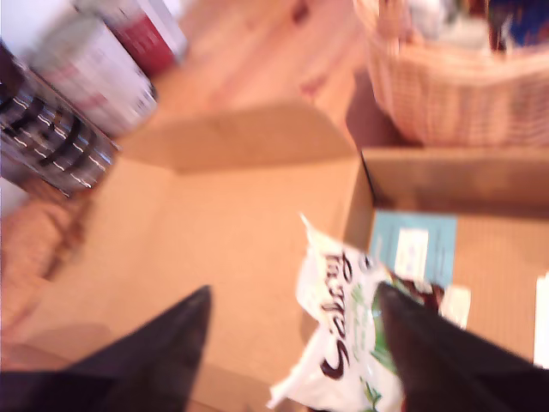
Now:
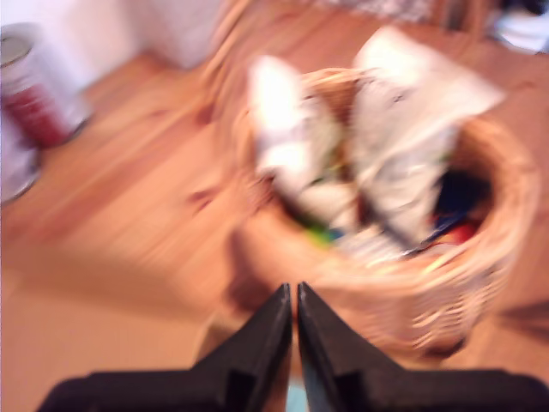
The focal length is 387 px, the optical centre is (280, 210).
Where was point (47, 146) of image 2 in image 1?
[155, 73]
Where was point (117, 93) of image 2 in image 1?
[205, 16]
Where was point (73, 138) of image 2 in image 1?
[176, 63]
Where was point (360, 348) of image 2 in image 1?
on the gripper
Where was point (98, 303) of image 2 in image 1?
[257, 165]
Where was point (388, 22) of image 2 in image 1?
out of view
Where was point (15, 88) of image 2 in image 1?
[127, 14]
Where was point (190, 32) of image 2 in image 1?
out of view
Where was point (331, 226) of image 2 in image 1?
hidden
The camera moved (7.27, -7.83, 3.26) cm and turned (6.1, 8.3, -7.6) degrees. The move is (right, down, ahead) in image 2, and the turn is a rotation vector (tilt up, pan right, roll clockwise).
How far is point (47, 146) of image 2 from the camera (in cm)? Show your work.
Match in image 1: (155, 73)
Lens distortion: small
Without the rotation = (155, 73) rotated by (-6.1, -8.3, 7.6) degrees = (113, 92)
Parallax in x = 113 - 47 = 66 px
Pixels from centre = 113 - 280 = -167 px
Depth = (focal length * move right - pixels from centre * move ahead) / parallax = (387 * 7.27 - (-167) * 3.26) / 66 = (2813.49 - (-544.42)) / 66 = 3357.91 / 66 = 50.9 cm
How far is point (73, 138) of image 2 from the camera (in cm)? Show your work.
Match in image 1: (176, 63)
Lens distortion: small
Without the rotation = (176, 63) rotated by (-6.1, -8.3, 7.6) degrees = (137, 87)
Parallax in x = 137 - 73 = 64 px
Pixels from centre = 137 - 280 = -143 px
Depth = (focal length * move right - pixels from centre * move ahead) / parallax = (387 * 7.27 - (-143) * 3.26) / 64 = (2813.49 - (-466.18)) / 64 = 3279.67 / 64 = 51.2 cm
